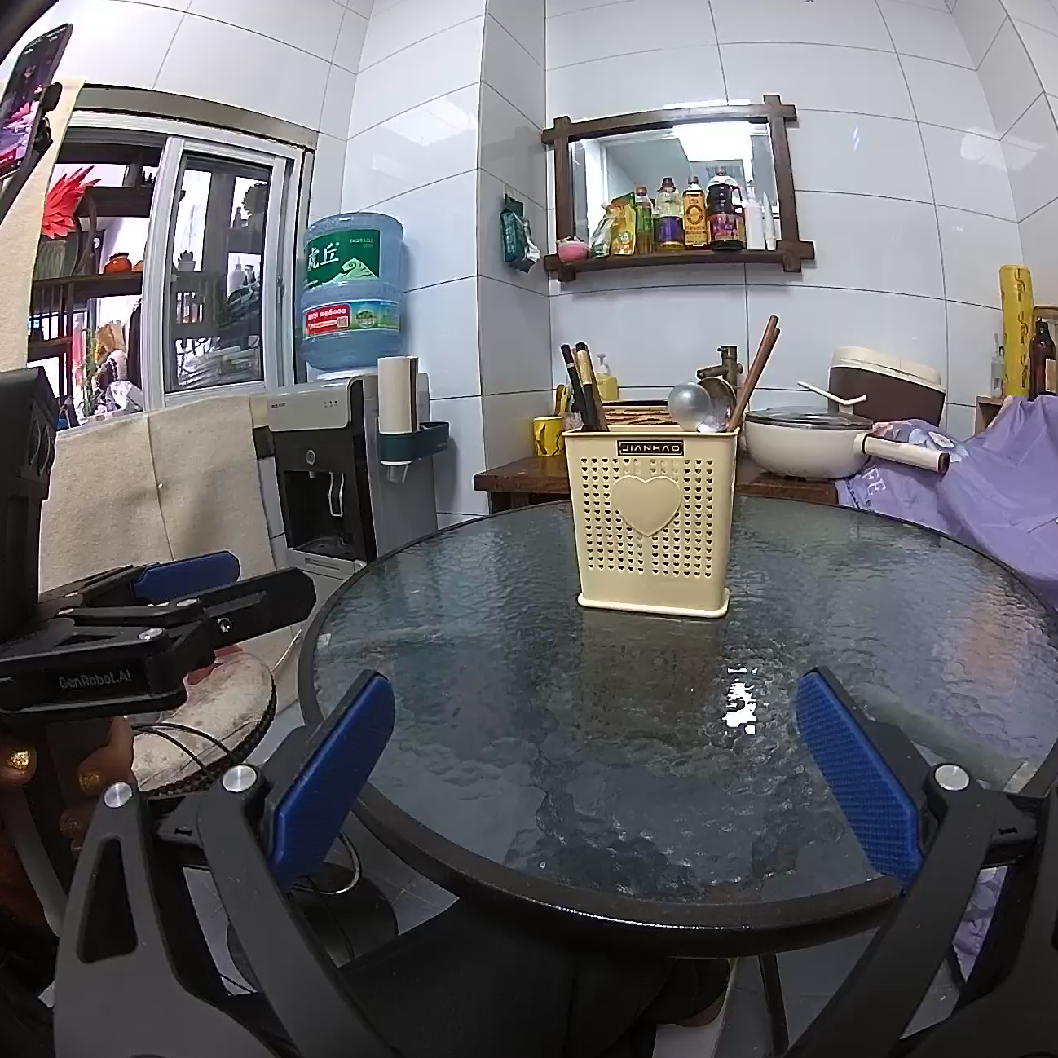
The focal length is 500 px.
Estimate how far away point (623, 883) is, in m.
0.179
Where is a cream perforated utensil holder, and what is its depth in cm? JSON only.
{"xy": [650, 491], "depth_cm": 40.6}
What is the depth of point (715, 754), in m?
0.262
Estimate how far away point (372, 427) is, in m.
1.020
